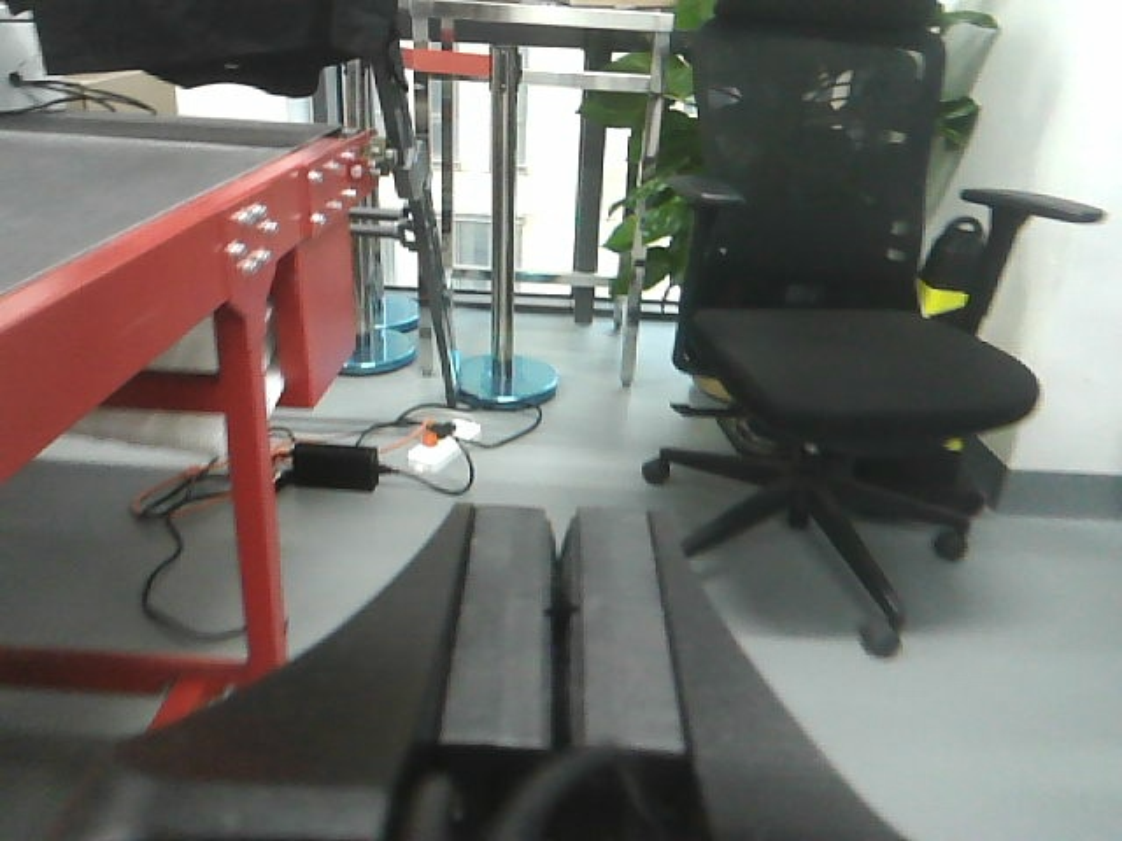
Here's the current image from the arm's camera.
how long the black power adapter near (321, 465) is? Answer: about 0.21 m
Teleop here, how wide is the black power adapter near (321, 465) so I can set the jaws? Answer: about 0.10 m
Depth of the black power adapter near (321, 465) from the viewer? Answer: about 2.06 m
